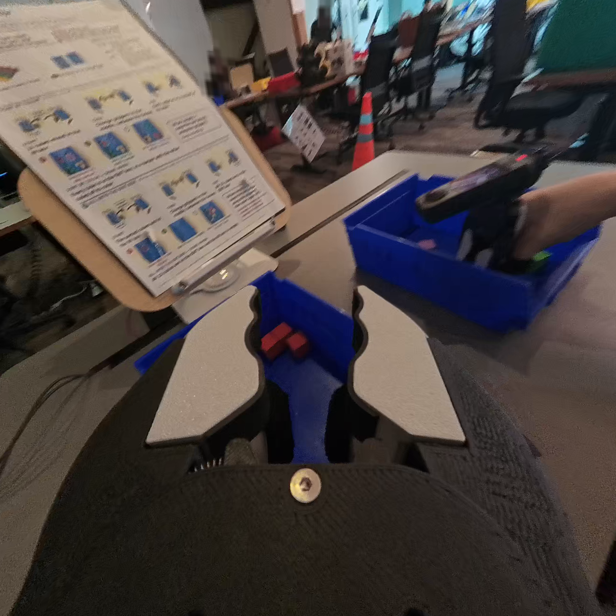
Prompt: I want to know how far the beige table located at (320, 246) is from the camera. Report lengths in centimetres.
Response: 58.0

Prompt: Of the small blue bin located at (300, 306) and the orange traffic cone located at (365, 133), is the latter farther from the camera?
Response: yes

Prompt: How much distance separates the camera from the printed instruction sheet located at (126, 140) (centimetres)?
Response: 37.9

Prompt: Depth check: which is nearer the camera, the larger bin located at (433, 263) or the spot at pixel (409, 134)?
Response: larger bin located at (433, 263)

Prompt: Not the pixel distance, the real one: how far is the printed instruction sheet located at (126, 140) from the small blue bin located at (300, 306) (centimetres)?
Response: 35.3

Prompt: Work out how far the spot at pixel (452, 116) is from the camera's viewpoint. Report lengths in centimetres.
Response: 325.8

